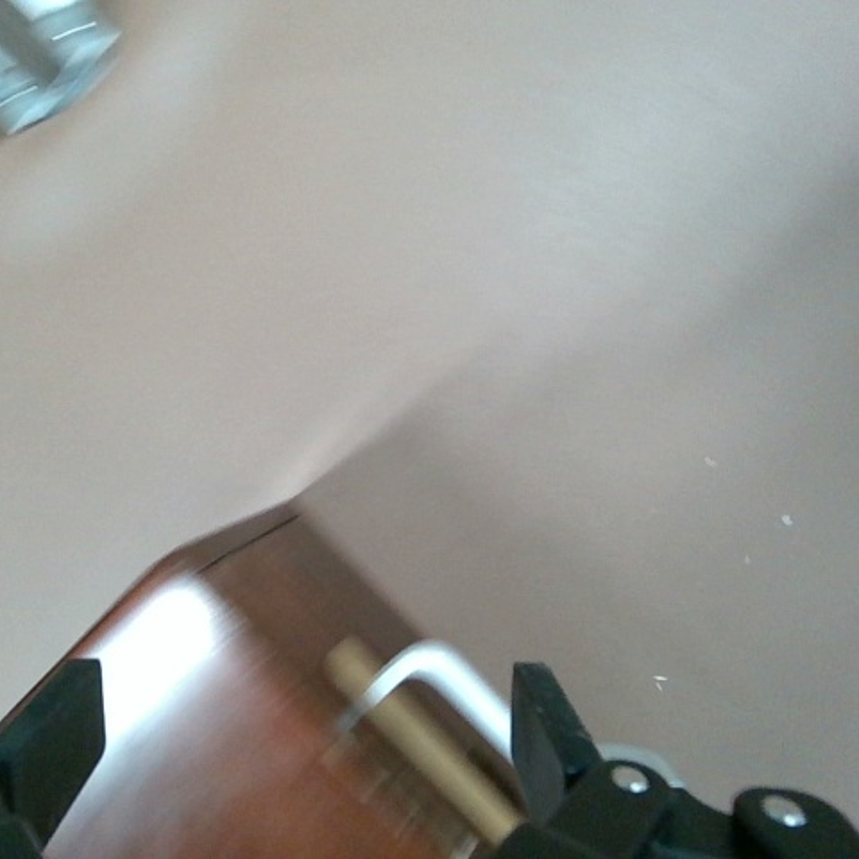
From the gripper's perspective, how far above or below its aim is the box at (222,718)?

3.9 cm down.

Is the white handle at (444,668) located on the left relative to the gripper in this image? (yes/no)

No.

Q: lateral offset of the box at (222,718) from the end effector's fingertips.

3.3 cm left.

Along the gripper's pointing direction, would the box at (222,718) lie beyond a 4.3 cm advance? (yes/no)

Yes.

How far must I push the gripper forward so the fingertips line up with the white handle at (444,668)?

Around 11.5 cm.

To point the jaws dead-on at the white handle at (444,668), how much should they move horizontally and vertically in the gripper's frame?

4.8 cm right, then 4.2 cm down.

